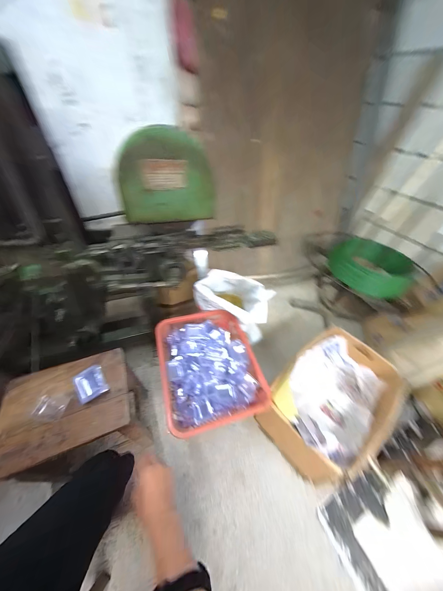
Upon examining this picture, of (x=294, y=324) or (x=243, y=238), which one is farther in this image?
(x=294, y=324)

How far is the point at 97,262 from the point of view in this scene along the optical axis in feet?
2.258

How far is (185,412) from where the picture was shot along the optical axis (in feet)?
2.472

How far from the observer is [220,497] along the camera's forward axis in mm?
806

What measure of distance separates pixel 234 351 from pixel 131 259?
22.47 inches

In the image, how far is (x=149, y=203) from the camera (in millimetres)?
649

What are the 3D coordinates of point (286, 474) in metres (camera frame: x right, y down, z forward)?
(0.292, 0.805, 0.861)

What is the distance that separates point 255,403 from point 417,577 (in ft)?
2.819

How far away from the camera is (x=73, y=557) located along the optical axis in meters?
0.542

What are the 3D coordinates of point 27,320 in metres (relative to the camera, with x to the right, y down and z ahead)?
(-0.756, 0.097, 0.746)

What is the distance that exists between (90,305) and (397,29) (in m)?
2.228

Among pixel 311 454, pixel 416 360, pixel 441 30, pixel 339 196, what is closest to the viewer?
pixel 311 454

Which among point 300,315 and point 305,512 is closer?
point 305,512

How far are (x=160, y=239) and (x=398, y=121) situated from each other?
74.03 inches

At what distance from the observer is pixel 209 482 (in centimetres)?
83.4

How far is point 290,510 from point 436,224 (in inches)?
65.18

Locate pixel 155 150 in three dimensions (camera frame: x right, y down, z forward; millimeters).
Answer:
(-196, -432, 572)

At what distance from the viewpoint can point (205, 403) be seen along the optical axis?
765 millimetres

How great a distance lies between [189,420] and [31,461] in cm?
43.9

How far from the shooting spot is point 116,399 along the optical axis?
572mm

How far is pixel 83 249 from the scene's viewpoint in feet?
2.184

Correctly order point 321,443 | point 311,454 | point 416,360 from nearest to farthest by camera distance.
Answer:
point 321,443
point 311,454
point 416,360

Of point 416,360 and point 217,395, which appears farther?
point 416,360
